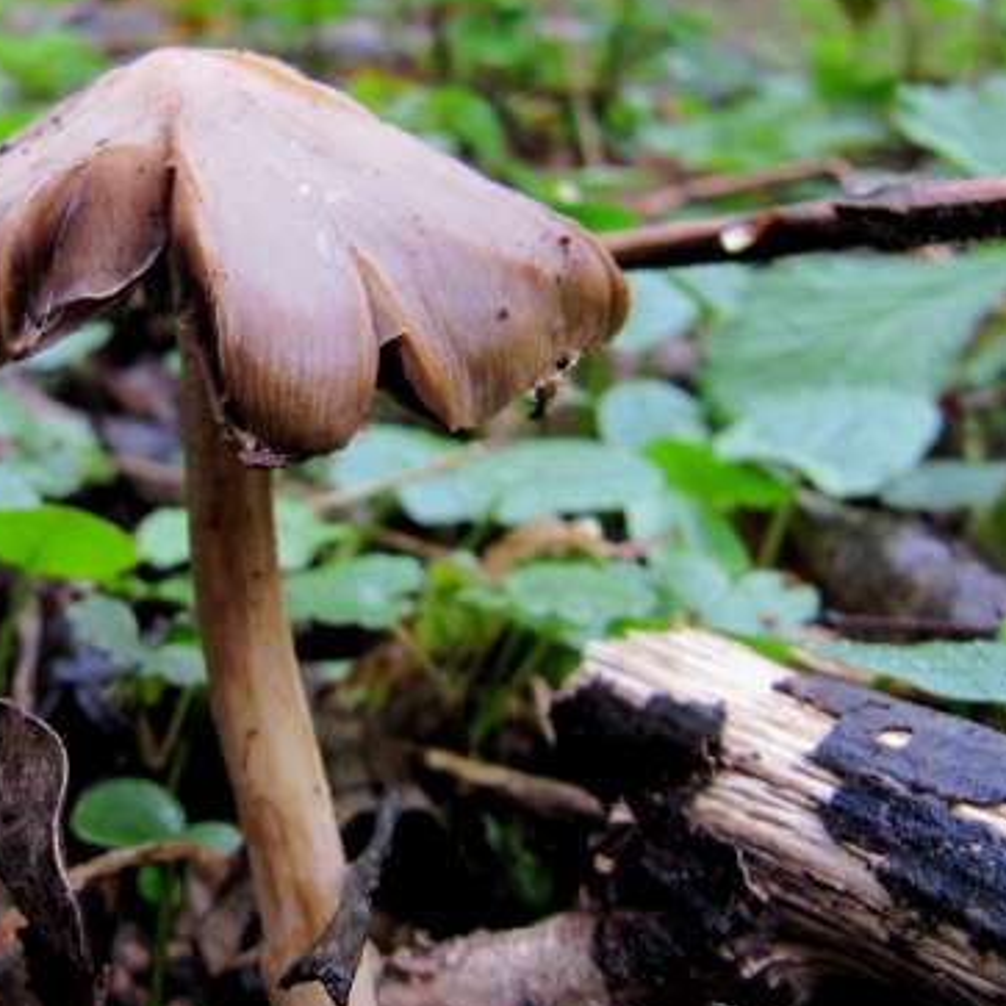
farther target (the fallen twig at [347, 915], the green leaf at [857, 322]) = green leaf
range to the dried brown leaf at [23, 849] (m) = 0.128
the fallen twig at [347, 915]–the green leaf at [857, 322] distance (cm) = 10.5
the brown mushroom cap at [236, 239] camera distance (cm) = 11.2
